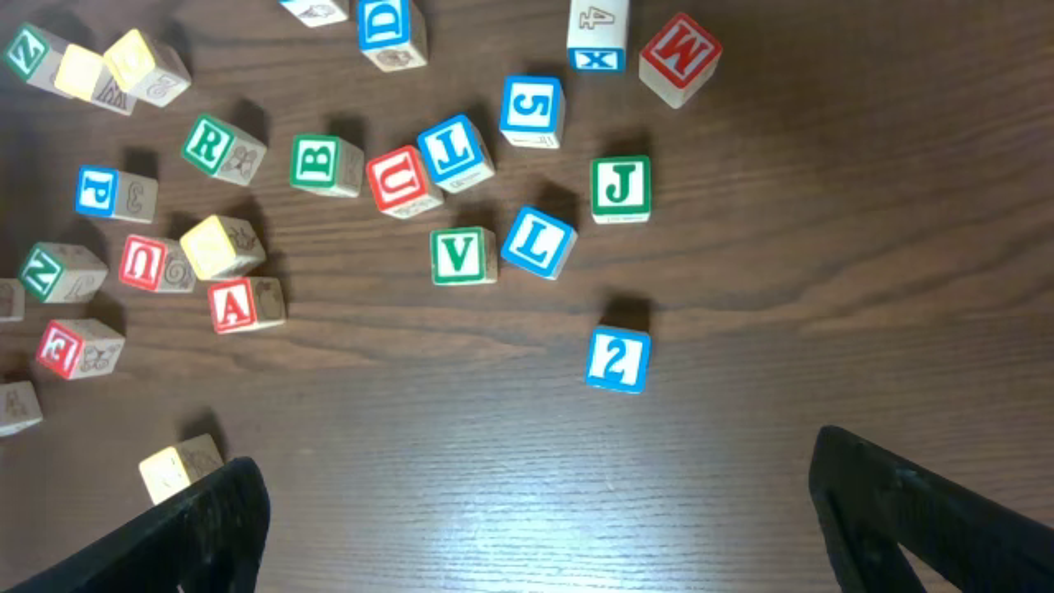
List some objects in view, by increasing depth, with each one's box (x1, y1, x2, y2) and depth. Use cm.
1. plain wooden block: [639, 13, 723, 109]; 26.9 cm
2. plain wooden block: [430, 227, 499, 287]; 29.0 cm
3. plain wooden block: [366, 147, 443, 219]; 29.7 cm
4. plain wooden block: [290, 135, 366, 198]; 30.7 cm
5. plain wooden block: [209, 277, 287, 334]; 31.6 cm
6. plain wooden block: [180, 216, 267, 282]; 31.9 cm
7. plain wooden block: [183, 114, 267, 186]; 32.0 cm
8. plain wooden block: [140, 435, 224, 506]; 32.7 cm
9. plain wooden block: [119, 236, 196, 293]; 32.9 cm
10. plain wooden block: [104, 30, 191, 107]; 33.0 cm
11. plain wooden block: [74, 166, 158, 224]; 33.4 cm
12. plain wooden block: [54, 43, 137, 115]; 33.9 cm
13. plain wooden block: [36, 320, 125, 381]; 34.0 cm
14. plain wooden block: [20, 242, 109, 303]; 34.2 cm
15. plain wooden block: [5, 23, 71, 99]; 34.7 cm

